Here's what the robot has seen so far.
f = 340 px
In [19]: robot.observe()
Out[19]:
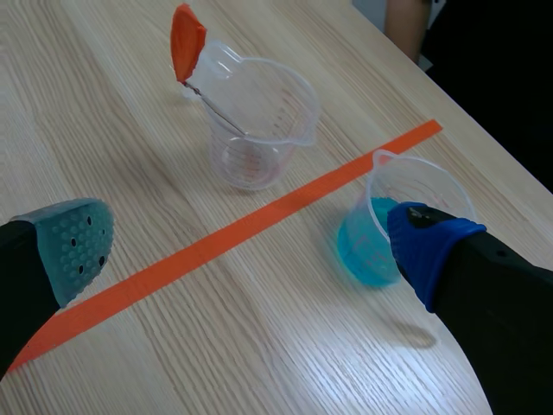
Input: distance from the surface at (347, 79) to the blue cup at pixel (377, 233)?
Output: 10.8 in
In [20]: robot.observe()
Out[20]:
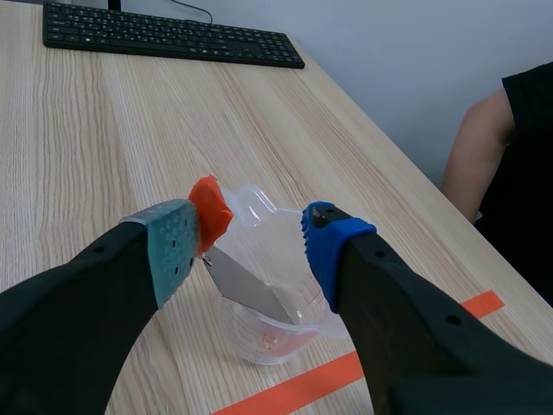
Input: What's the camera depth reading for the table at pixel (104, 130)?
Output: 14.9 in
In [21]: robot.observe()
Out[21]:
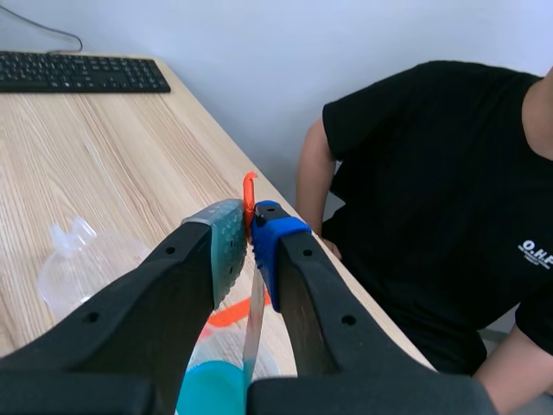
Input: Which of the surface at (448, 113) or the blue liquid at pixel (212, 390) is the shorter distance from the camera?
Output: the blue liquid at pixel (212, 390)
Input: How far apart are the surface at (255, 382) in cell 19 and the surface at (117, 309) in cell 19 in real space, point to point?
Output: 4.5 in
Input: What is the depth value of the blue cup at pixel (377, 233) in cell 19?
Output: 9.4 in
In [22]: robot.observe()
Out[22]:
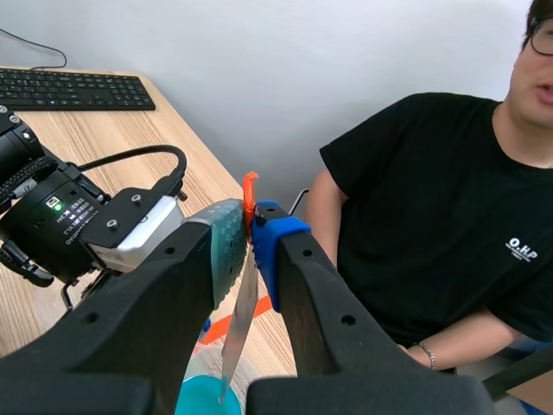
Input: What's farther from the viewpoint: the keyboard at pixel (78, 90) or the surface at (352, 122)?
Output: the surface at (352, 122)
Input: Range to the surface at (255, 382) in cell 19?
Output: 9.6 in
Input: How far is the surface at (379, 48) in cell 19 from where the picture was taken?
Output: 19.4 in
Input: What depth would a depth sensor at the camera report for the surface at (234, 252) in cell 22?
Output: 4.8 in
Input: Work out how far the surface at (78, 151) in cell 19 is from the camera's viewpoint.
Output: 11.7 in
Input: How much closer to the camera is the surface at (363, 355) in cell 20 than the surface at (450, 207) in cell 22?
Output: 20.5 in
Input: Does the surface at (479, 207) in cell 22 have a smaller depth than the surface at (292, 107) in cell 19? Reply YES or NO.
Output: NO
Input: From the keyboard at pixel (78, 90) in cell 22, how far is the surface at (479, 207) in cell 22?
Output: 30.6 in
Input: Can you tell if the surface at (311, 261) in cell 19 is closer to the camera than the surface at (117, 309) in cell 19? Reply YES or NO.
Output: NO
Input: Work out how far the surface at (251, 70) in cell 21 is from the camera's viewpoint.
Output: 31.7 in
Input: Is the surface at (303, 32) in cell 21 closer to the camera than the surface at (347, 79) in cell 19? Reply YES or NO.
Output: NO
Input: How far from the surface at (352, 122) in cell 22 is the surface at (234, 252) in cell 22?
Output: 32.5 in
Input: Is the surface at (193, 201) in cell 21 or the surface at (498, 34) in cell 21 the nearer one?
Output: the surface at (193, 201) in cell 21
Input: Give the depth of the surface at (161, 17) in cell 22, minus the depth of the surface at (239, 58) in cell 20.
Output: 6.3 in
